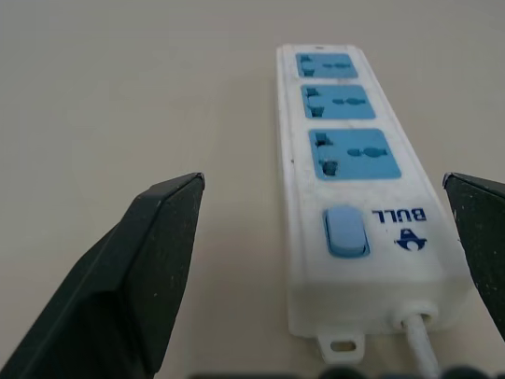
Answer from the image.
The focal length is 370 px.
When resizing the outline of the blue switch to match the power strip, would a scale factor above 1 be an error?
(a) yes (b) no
(b) no
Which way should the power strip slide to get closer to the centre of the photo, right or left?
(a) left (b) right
(a) left
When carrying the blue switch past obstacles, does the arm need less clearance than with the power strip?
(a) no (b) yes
(b) yes
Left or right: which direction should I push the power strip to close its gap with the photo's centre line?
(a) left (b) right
(a) left
